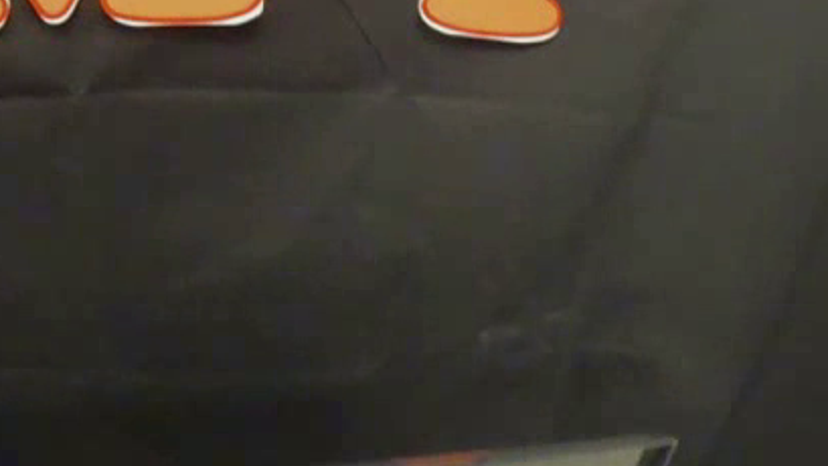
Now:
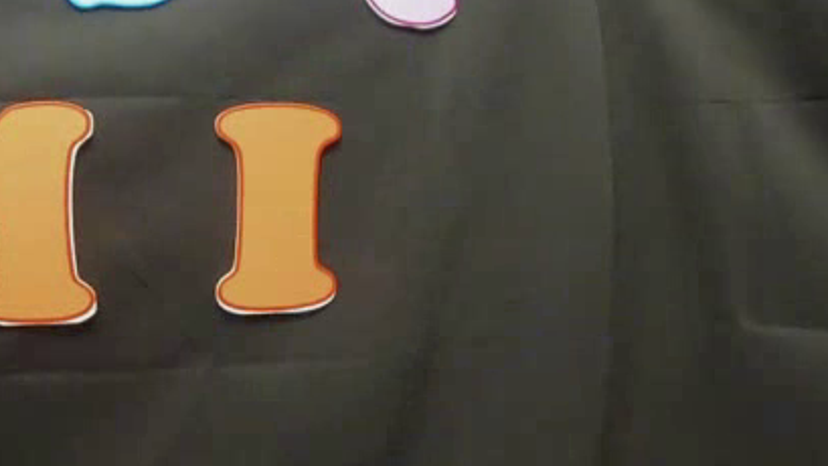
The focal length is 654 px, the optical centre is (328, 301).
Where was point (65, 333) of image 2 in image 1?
[216, 39]
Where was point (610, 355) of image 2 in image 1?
[818, 171]
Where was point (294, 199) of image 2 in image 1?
out of view
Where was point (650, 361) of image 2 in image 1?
out of view
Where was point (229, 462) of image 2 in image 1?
[403, 221]
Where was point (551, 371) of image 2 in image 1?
[761, 173]
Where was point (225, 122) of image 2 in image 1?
out of view
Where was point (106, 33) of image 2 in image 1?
out of view
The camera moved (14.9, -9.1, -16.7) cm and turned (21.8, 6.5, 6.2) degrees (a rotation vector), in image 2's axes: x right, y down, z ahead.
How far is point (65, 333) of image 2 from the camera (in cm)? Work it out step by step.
Same point in image 1: (216, 39)
Lens distortion: too large to triangulate
Depth ≈ 82.4 cm
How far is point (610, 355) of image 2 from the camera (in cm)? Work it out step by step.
Same point in image 1: (818, 171)
Lens distortion: too large to triangulate
Depth ≈ 103.4 cm
